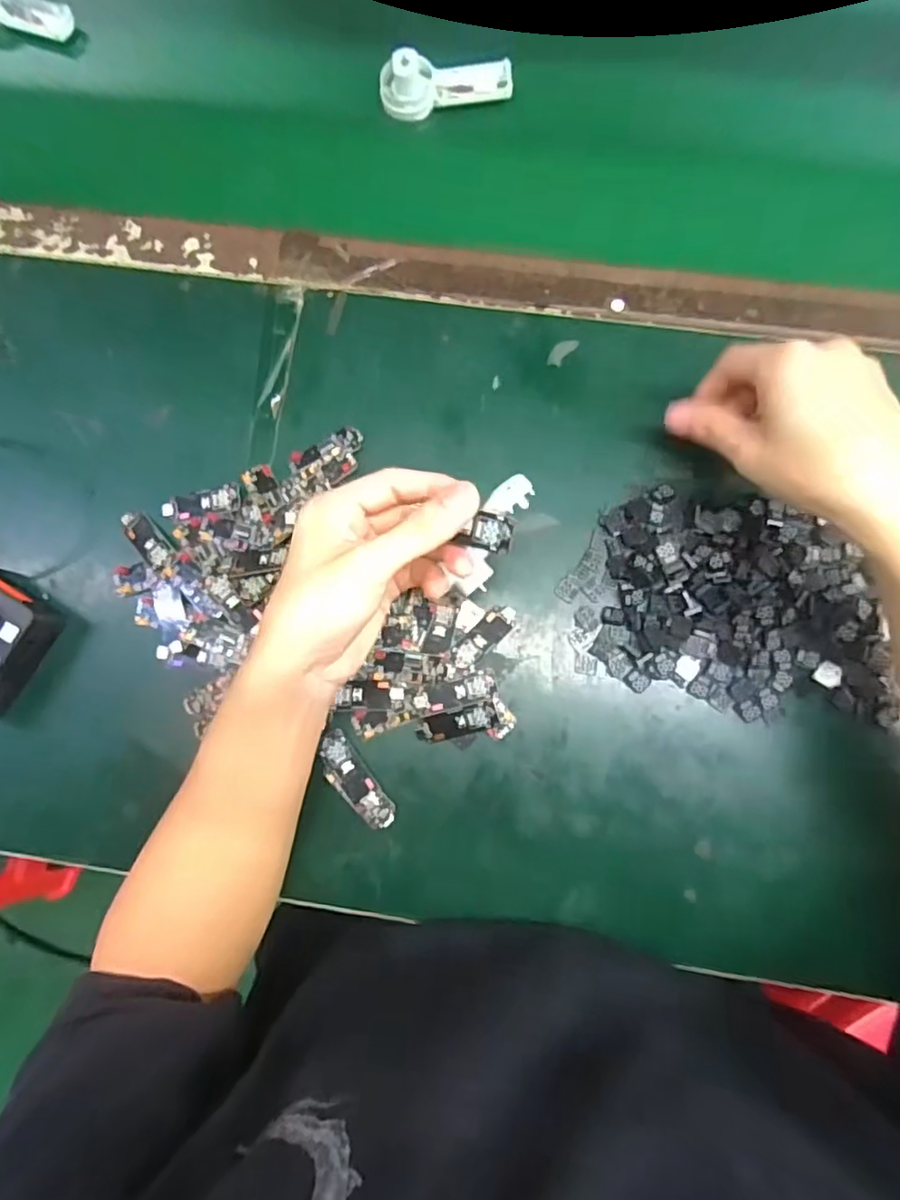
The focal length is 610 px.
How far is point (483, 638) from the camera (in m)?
0.379
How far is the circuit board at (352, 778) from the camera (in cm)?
37.4
